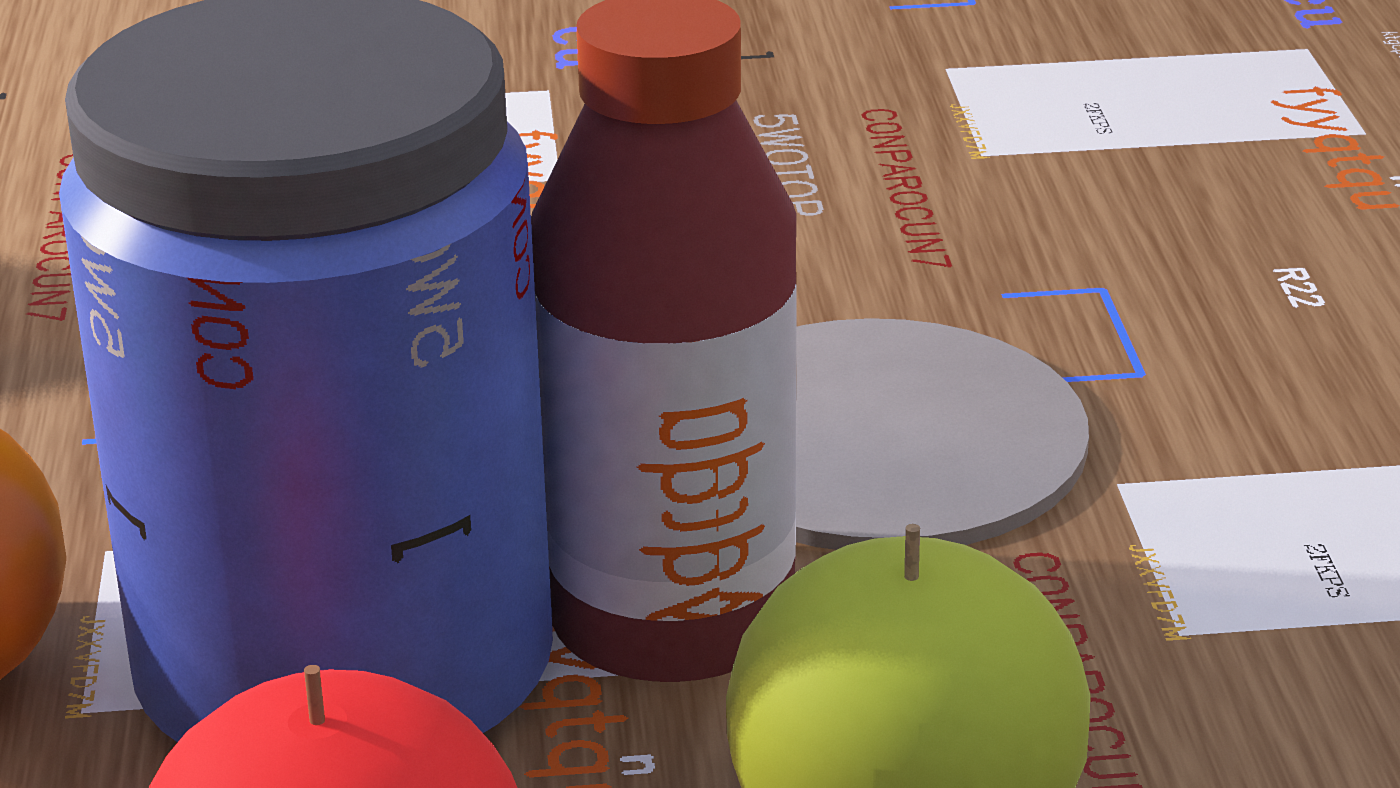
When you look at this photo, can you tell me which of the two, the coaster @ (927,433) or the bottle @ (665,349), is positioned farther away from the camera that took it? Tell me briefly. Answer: The coaster is the farther one.
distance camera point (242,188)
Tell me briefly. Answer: Around 46.3 centimeters.
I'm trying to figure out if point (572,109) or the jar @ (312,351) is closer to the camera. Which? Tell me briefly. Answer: The jar @ (312,351) is in front.
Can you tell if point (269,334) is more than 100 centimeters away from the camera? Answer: No.
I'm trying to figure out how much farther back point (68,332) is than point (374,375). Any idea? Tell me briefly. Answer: 19.8 centimeters.
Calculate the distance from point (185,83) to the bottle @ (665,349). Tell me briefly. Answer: I get 9.9 centimeters.
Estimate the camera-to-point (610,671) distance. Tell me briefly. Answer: About 55.9 centimeters.
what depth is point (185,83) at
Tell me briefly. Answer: Approximately 48.9 centimeters.
